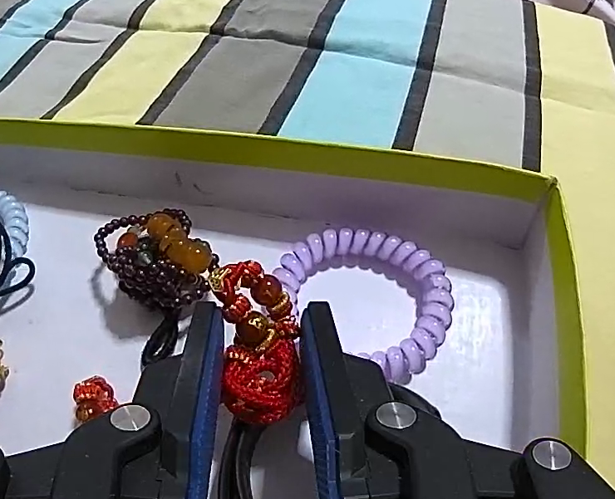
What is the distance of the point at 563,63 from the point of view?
218 mm

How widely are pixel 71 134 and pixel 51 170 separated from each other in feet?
0.072

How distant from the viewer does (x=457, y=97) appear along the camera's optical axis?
0.205m

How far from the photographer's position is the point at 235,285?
0.440 ft

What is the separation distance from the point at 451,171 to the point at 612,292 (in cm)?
7.4

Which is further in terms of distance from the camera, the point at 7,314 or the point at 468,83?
the point at 468,83

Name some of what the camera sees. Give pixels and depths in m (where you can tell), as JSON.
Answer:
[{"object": "light blue coil bracelet", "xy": [4, 216]}, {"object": "small red charm", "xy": [93, 394], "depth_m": 0.124}, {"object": "purple coil bracelet", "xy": [420, 291]}]

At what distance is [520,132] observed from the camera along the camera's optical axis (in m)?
0.195

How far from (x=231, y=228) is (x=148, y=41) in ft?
0.433

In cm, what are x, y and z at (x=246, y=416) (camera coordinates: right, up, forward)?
(-1.4, -4.0, 11.8)

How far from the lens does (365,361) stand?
0.327ft

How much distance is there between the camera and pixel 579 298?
11.5cm

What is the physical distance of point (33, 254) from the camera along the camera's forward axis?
0.163 meters

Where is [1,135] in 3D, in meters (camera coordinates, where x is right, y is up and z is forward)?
(-0.115, 0.041, 0.165)

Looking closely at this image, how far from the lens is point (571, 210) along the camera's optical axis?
0.173 m

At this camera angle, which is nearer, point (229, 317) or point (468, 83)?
point (229, 317)

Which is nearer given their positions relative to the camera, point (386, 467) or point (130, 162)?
point (386, 467)

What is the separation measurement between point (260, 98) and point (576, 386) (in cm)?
16.2
